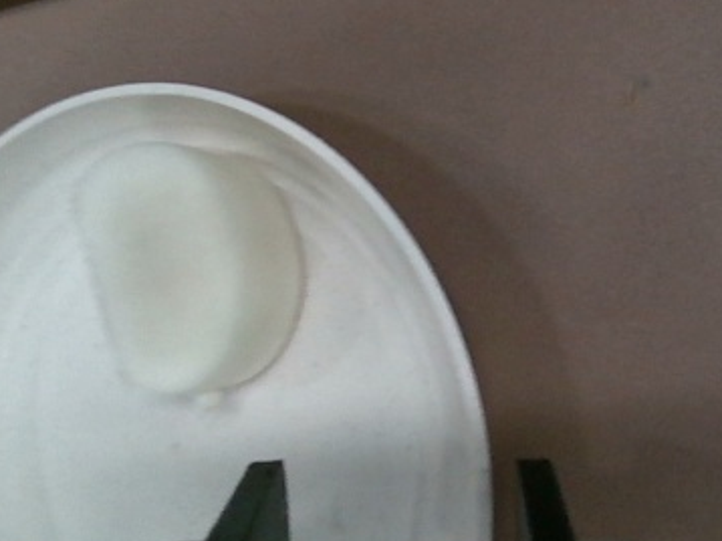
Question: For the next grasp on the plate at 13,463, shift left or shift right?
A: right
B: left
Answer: B

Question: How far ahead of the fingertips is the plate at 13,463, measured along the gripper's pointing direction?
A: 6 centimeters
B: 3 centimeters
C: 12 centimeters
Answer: A

